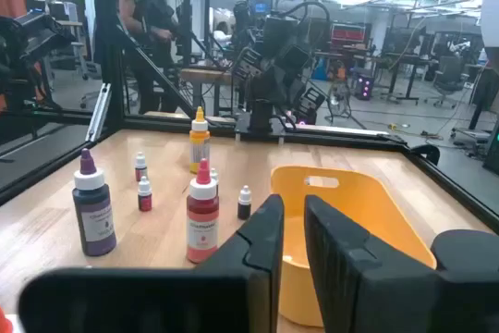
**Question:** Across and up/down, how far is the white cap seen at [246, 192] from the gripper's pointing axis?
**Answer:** Move the gripper 3.3 cm to the left and 12.7 cm down.

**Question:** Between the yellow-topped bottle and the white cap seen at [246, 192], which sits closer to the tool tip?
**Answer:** The nearer one: the white cap.

